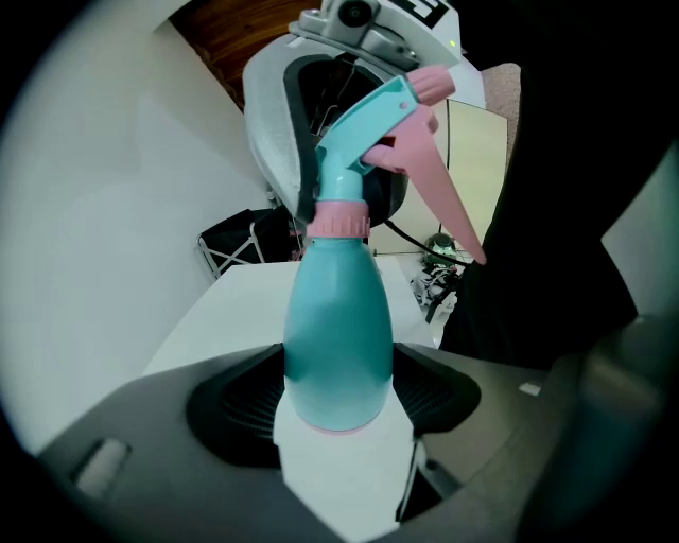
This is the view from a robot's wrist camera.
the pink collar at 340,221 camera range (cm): 6.1
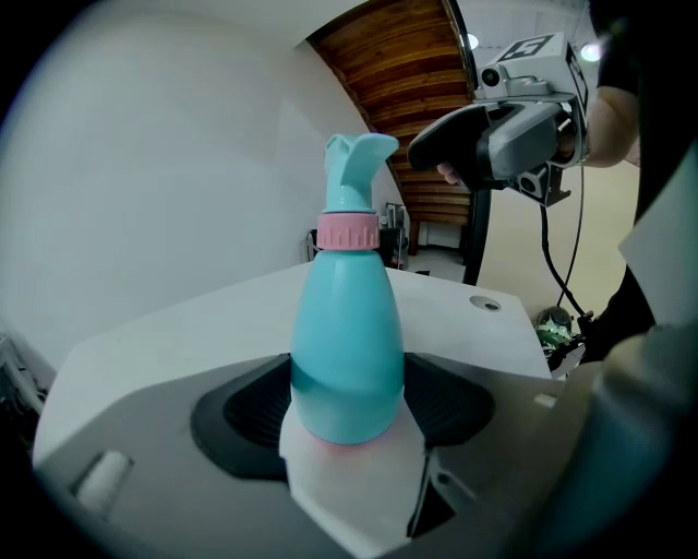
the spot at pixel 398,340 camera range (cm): 7.3
